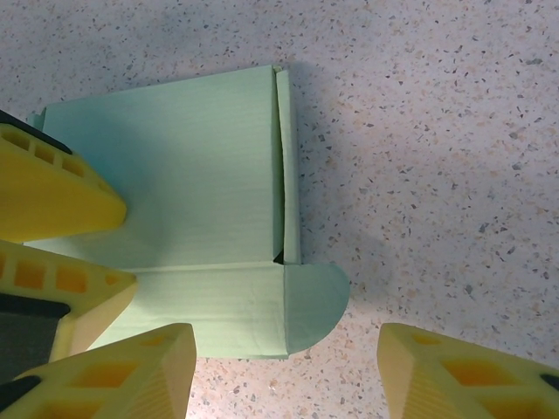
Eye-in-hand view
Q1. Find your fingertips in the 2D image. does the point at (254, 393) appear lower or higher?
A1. Lower

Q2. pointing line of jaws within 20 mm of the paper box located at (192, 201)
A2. No

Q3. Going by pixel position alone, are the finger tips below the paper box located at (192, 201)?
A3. Yes

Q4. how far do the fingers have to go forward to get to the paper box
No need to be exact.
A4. 80 mm

